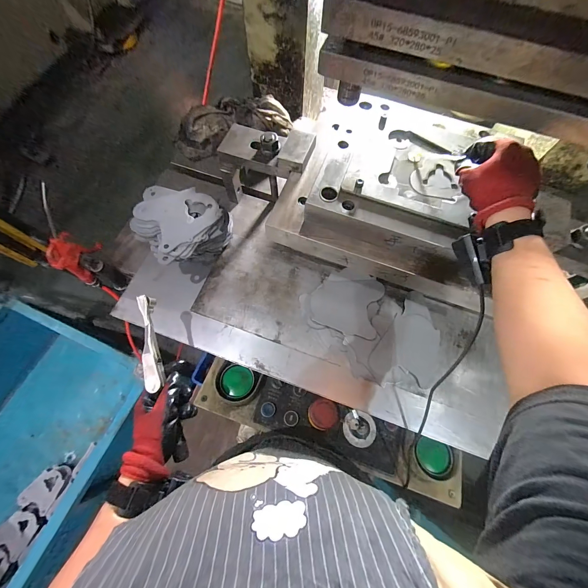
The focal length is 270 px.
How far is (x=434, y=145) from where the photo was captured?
0.480 m

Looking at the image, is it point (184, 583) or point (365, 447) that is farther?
point (365, 447)

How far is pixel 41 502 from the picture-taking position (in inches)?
42.73

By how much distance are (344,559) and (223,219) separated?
520 millimetres

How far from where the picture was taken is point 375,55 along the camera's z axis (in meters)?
0.234

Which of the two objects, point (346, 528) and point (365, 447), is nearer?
point (346, 528)

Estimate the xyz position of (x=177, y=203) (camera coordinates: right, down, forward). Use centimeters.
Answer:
(-23.2, -17.9, 54.0)

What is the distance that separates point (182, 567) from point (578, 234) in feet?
2.306

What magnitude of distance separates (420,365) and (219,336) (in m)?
0.402

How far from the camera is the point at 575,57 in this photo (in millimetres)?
189

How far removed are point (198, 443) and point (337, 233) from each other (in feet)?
3.992

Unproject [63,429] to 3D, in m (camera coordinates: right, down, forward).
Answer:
(-1.041, 0.613, 1.228)

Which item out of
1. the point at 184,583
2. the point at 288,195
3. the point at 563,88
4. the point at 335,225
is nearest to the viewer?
the point at 184,583

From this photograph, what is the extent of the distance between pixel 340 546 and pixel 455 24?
390 mm

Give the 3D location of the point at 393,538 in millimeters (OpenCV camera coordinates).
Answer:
(73, 178, 197)

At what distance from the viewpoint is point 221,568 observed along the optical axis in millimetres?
196

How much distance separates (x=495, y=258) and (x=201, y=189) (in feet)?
2.239

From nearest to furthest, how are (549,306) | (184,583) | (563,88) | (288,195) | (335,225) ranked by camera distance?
(184,583) → (563,88) → (549,306) → (335,225) → (288,195)

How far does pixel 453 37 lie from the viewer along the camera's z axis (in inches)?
8.02

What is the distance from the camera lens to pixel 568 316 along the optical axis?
0.816ft

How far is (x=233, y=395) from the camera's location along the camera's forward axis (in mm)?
570

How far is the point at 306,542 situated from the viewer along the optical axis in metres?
0.207

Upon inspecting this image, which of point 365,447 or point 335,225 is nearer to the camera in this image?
point 335,225
